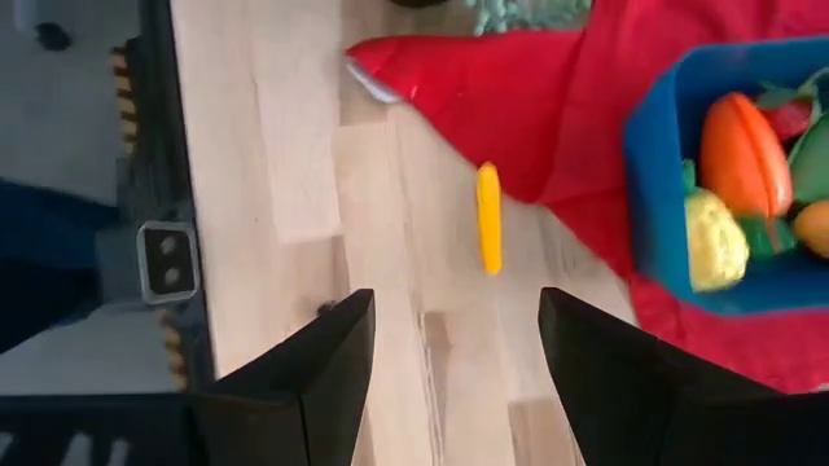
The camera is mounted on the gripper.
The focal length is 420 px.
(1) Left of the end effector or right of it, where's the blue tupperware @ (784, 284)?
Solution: right
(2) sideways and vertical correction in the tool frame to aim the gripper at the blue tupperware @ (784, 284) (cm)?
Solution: right by 17.6, then down by 4.4
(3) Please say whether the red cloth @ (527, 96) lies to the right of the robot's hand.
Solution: Yes
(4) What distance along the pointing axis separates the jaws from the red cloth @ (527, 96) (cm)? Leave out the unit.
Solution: 17.1
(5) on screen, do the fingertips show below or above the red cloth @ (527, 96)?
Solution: Below
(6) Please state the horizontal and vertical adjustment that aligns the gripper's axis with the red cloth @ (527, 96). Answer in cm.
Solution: right by 5.2, then up by 4.5
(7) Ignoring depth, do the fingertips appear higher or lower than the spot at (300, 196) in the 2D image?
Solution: Lower
